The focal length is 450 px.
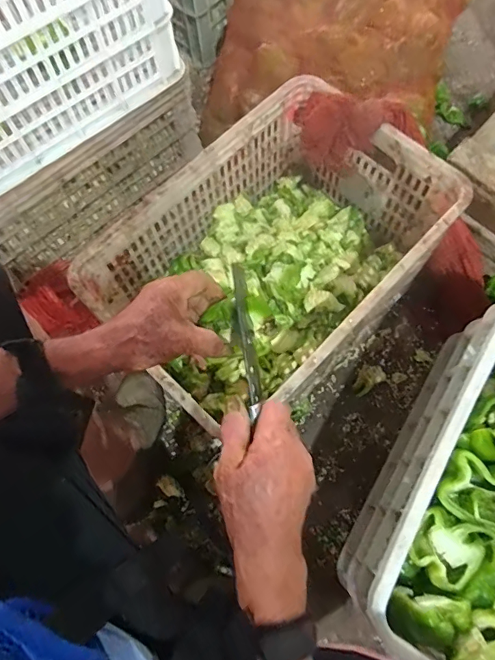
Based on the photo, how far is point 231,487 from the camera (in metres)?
0.359

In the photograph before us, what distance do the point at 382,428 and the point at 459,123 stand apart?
2.313ft

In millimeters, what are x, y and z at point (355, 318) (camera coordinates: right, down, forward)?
(142, -15, 595)

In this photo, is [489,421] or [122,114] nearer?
[489,421]

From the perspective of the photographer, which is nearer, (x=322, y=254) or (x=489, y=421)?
(x=489, y=421)

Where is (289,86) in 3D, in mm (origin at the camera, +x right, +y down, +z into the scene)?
(68, -392, 727)

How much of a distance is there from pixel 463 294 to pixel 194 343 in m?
0.614

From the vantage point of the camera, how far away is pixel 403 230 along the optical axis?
31.74 inches

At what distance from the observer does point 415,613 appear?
1.608 ft

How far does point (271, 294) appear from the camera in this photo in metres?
0.750

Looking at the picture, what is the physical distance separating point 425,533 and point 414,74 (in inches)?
32.71

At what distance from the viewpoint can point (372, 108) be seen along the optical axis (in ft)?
2.293

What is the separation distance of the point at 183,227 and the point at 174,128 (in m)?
0.201

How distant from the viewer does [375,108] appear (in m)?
0.698

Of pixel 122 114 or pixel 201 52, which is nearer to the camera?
pixel 122 114

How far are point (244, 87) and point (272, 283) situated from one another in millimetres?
445

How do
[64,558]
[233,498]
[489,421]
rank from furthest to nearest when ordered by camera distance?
[489,421] > [64,558] > [233,498]

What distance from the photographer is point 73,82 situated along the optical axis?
0.626 meters

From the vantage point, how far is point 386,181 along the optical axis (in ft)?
2.507

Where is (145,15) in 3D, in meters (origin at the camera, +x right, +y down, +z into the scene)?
(-0.142, -0.441, 0.634)

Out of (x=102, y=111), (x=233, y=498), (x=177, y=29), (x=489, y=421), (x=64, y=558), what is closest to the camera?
(x=233, y=498)

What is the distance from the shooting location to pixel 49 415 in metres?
0.424

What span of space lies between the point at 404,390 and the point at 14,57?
76.7 cm
